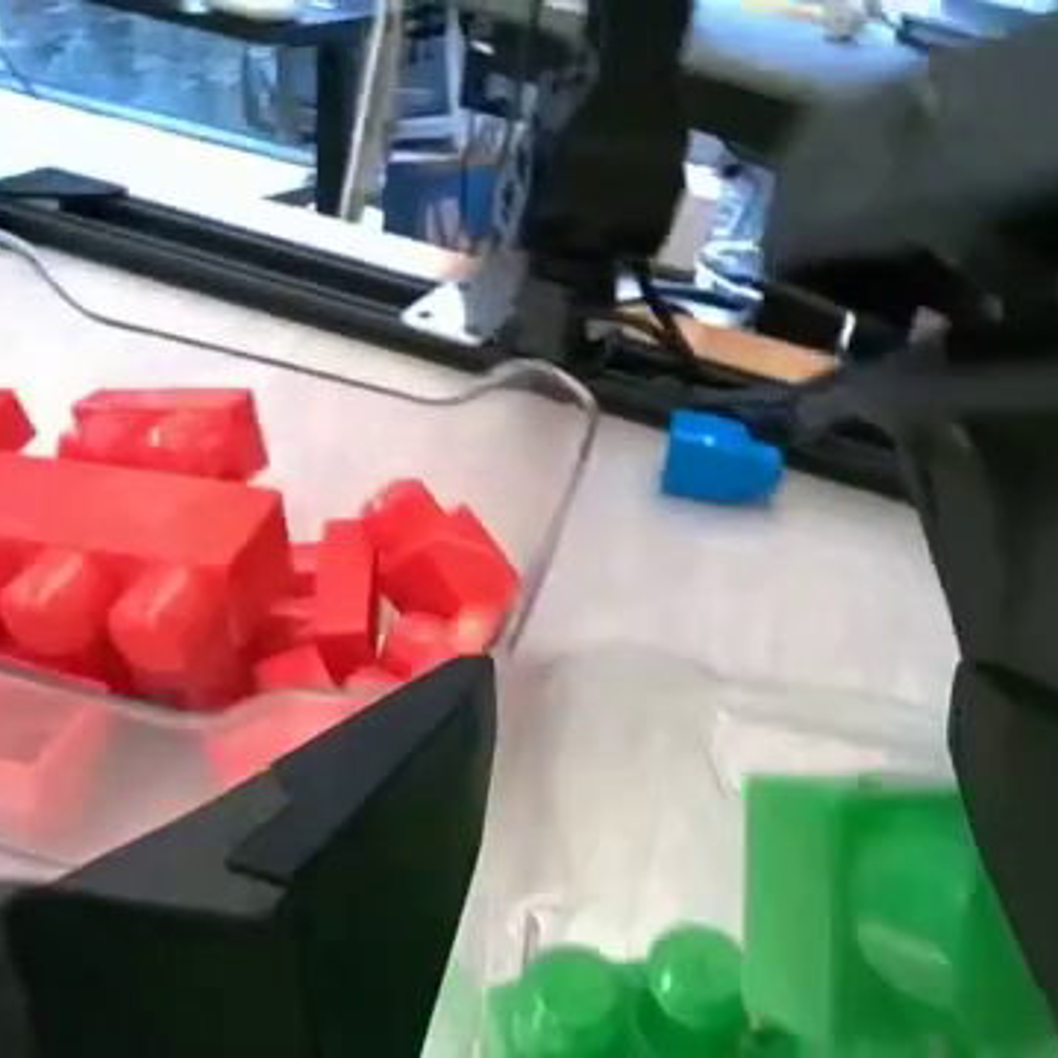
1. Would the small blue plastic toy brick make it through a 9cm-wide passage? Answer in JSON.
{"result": true}
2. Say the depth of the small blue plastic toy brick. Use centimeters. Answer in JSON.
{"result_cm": 47.4}
